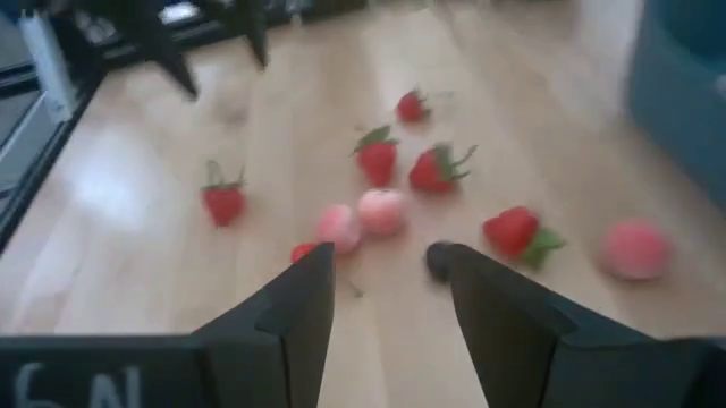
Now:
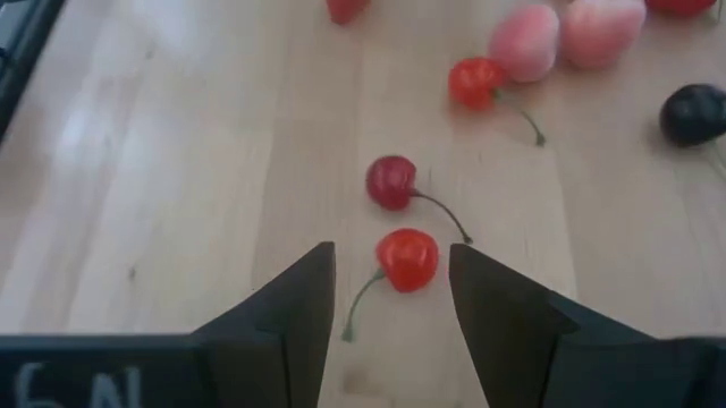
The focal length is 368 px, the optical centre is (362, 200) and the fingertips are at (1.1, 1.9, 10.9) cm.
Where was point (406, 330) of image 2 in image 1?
out of view
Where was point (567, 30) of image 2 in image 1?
[361, 217]
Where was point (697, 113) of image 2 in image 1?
[440, 262]
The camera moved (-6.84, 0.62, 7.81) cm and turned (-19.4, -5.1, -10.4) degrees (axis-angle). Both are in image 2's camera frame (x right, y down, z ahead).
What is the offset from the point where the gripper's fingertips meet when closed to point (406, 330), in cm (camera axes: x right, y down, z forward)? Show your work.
Same point in image 1: out of view, so can't triangulate
Depth ≈ 15.4 cm
Right of the camera = (x − centre x) × depth / focal length = (406 − 362) × 15.4 / 368 = 1.8 cm
Down from the camera = (y − centre y) × depth / focal length = (330 − 200) × 15.4 / 368 = 5.4 cm
Offset = (right, down, depth) − fingertips = (1.8, 5.4, 15.4) − (1.1, 1.9, 10.9) = (0.7, 3.5, 4.5) cm
Between the fingers? no
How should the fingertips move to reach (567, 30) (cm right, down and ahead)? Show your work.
Same point in image 1: (361, 217)
Lens distortion: small
With the camera's turn undone = (361, 217) rotated by (19.4, 5.1, 10.4) degrees = (403, 92)
Parallax in x = 403 − 567 = -164 px
Pixels from centre = 403 − 362 = 41 px
Depth = (focal length × move right − pixels from centre × move ahead) / parallax = (368 × (-6.84) − 41 × 7.81) / (-164) = (-2517.12 − 320.21) / (-164) = -2837.33 / (-164) = 17.3 cm
Right of the camera ≈ 9.8 cm
Down from the camera ≈ -8.1 cm
Offset = (right, down, depth) − fingertips = (9.8, -8.1, 17.3) − (1.1, 1.9, 10.9) = (8.7, -10.0, 6.4) cm
Between the fingers? no
